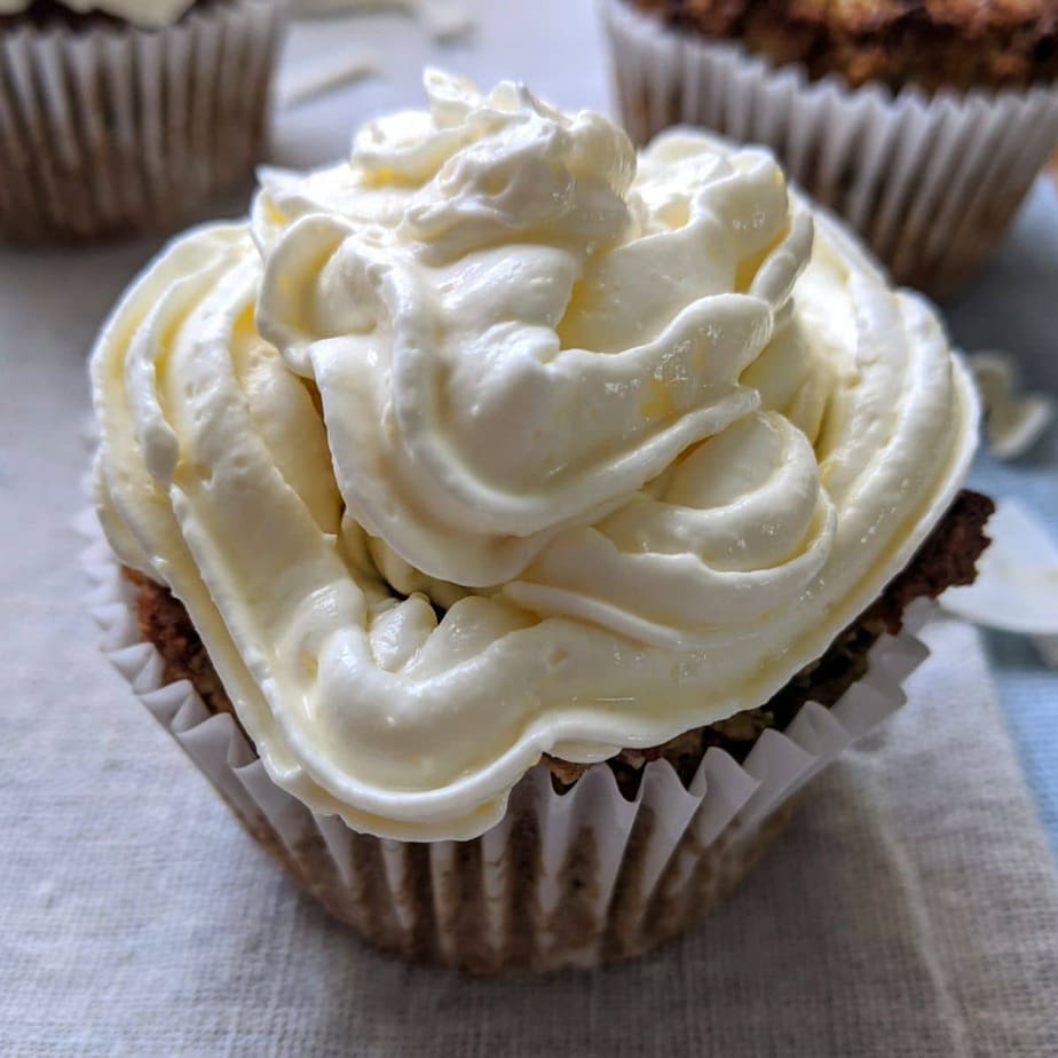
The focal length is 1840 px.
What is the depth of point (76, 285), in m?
0.225
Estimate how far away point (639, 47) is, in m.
0.225
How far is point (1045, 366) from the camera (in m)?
0.227
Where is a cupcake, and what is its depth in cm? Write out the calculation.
Position in the image: (522, 520)
Endpoints: (131, 678), (948, 348)
Apparent size = √((948 − 131)² + (678 − 348)²) = 881 px
Actual size ≈ 6.4 cm
Distance from the camera = focal length × actual size / apparent size = 1840 × 6.4 / 881 = 13.4 cm
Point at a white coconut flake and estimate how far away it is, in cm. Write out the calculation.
Position in the image: (1008, 405)
Endpoints: (985, 350), (1027, 450)
Apparent size = √((1027 − 985)² + (450 − 350)²) = 108 px
Actual size ≈ 1.3 cm
Distance from the camera = focal length × actual size / apparent size = 1840 × 1.3 / 108 = 22.1 cm
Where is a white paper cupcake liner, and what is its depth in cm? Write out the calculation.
Position in the image: (544, 834)
Endpoints: (143, 702), (762, 845)
Apparent size = √((762 − 143)² + (845 − 702)²) = 635 px
Actual size ≈ 5.0 cm
Distance from the camera = focal length × actual size / apparent size = 1840 × 5.0 / 635 = 14.5 cm
